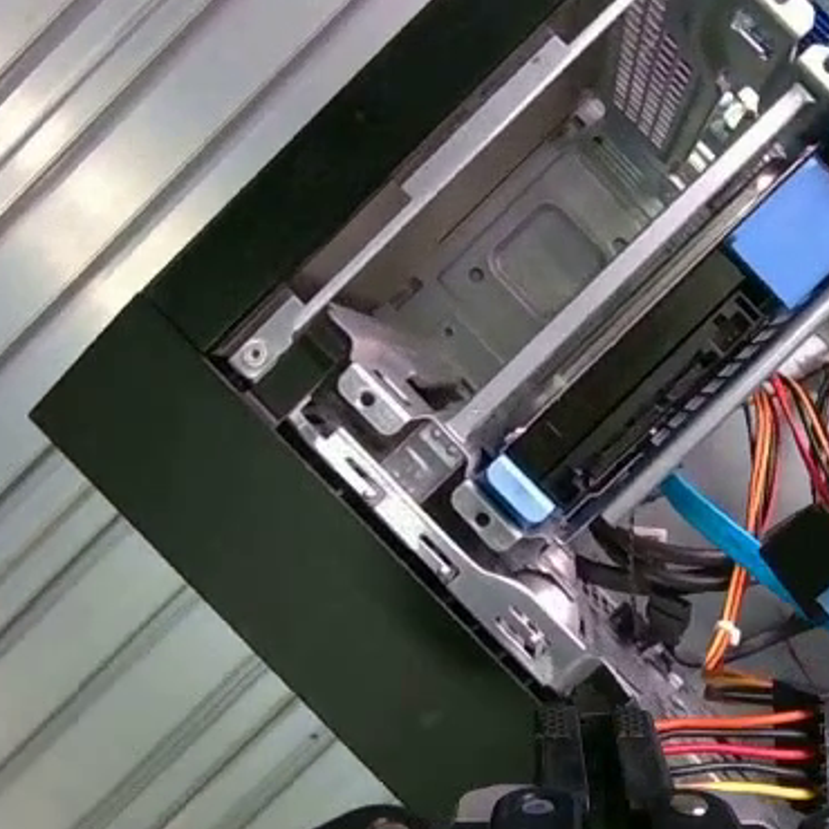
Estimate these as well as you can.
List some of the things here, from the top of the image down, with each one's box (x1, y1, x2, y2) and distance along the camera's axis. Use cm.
1. black cable: [592, 520, 733, 574], 28.6 cm
2. black cable: [576, 556, 728, 596], 28.9 cm
3. black cable: [674, 616, 816, 668], 34.1 cm
4. black cable: [704, 681, 773, 708], 18.3 cm

